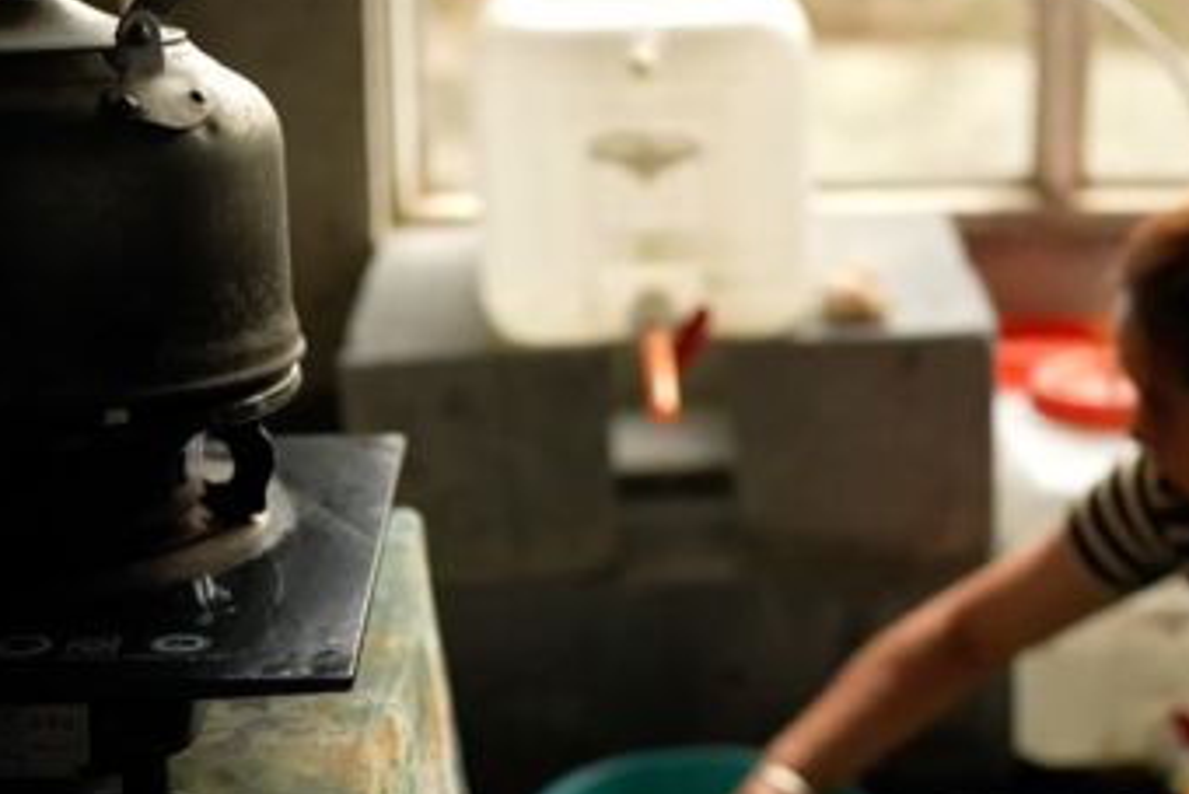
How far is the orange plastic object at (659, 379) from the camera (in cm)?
304.3
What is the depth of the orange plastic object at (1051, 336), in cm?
365.0
